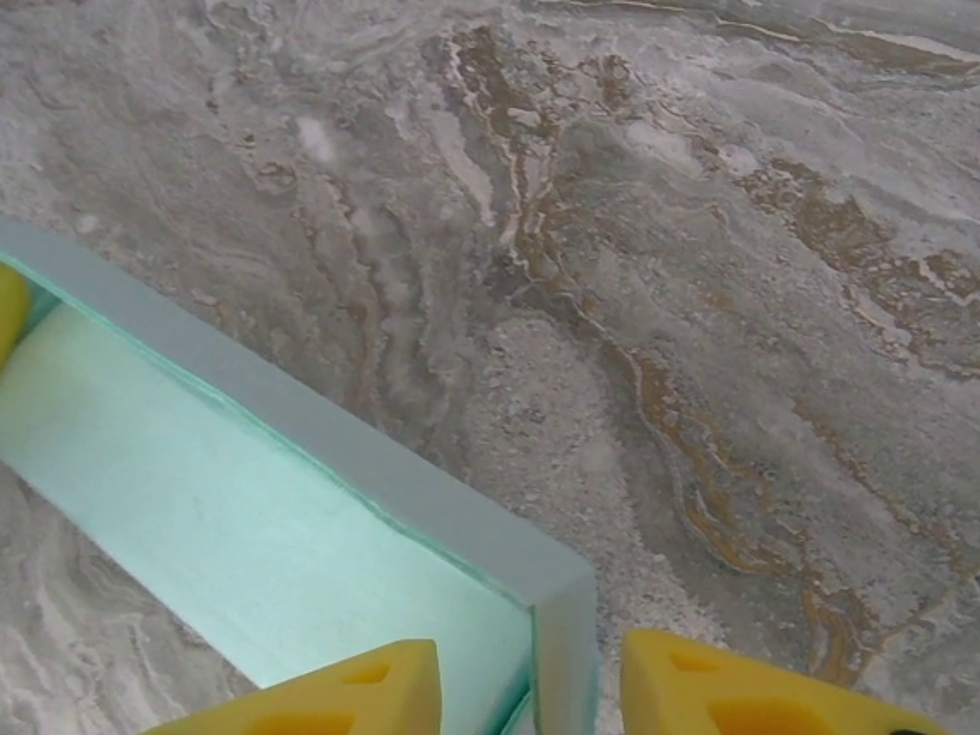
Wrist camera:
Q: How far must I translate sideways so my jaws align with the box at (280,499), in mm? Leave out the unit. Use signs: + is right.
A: -49
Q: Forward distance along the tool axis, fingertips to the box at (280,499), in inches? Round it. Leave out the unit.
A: 2
